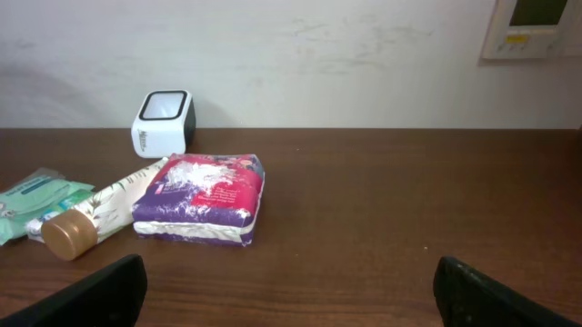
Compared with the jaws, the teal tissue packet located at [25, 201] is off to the left.
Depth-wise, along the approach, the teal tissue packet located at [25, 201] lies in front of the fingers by 0.216 meters.
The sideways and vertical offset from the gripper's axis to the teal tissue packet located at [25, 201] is 0.307 meters left and 0.111 meters down.
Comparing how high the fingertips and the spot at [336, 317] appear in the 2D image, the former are higher.
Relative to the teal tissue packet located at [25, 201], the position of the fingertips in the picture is lower.
